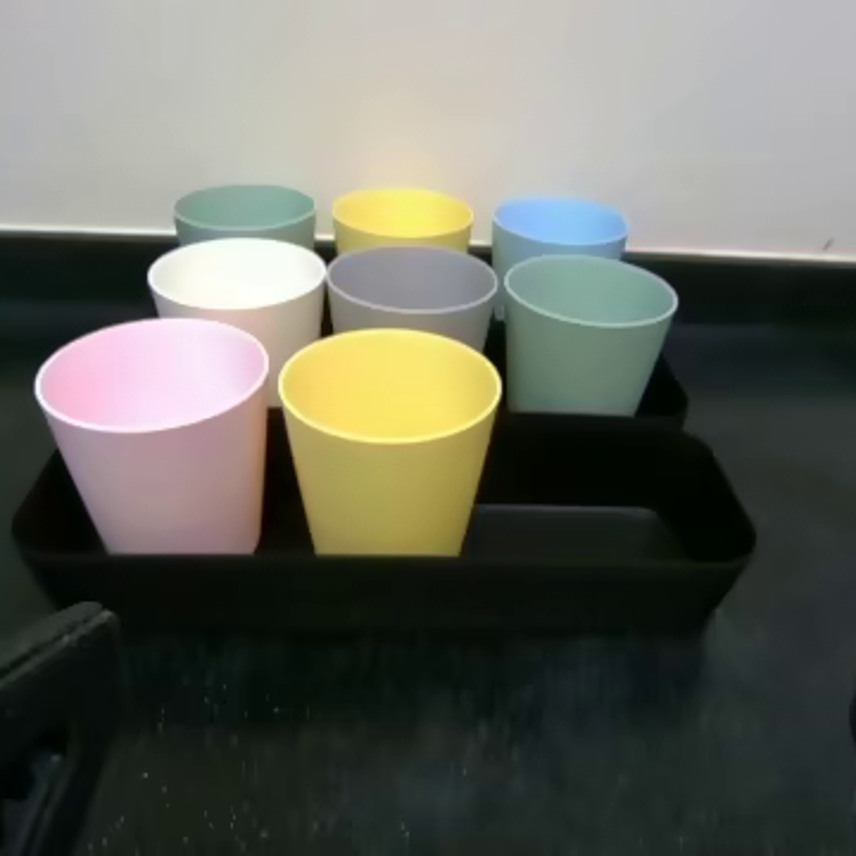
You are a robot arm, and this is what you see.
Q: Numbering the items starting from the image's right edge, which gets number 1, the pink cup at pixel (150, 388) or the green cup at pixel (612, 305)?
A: The green cup.
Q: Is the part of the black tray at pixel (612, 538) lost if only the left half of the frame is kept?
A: Yes.
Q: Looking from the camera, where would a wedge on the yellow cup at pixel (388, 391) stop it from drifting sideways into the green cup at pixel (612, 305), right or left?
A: Right.
